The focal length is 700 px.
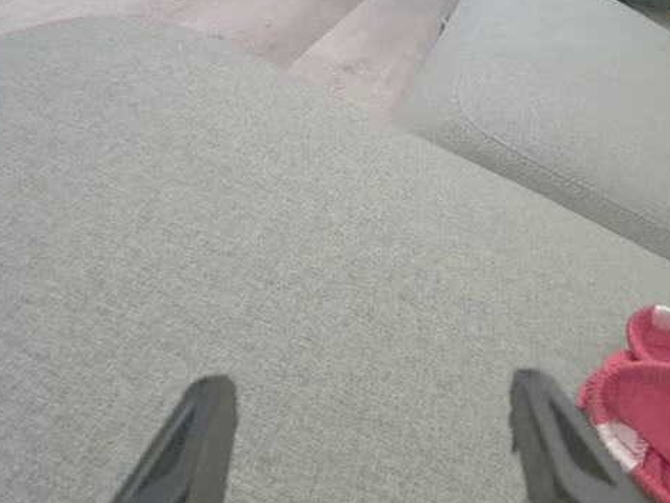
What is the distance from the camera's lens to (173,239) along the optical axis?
275 millimetres

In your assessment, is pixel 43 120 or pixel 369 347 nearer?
pixel 369 347

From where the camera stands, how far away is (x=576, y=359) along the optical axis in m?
0.302

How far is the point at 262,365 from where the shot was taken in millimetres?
237

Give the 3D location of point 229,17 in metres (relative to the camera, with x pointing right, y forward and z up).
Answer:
(-0.224, 1.566, 0.495)

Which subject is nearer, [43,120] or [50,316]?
[50,316]

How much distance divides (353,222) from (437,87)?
1.509 feet

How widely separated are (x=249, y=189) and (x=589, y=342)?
6.78 inches

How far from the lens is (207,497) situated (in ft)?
0.282

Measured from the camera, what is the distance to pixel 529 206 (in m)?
0.441

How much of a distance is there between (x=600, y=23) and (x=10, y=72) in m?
0.992

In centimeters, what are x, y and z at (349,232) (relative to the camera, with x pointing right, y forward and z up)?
(0.7, 32.3, 0.8)

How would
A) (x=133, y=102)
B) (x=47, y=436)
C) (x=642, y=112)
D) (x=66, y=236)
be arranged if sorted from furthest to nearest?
(x=642, y=112) → (x=133, y=102) → (x=66, y=236) → (x=47, y=436)

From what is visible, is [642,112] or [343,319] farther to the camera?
[642,112]

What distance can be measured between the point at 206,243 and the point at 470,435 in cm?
12.6

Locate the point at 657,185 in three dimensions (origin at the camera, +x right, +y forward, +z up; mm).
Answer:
(305, 656, 63)

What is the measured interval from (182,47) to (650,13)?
1505 mm

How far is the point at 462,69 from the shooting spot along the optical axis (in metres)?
0.776

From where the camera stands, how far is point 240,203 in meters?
0.311

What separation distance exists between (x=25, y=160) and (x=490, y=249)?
0.219m

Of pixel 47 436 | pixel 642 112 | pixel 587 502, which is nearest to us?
pixel 587 502

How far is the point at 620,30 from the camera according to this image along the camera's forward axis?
1.132m

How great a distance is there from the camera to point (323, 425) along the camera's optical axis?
22.5 centimetres
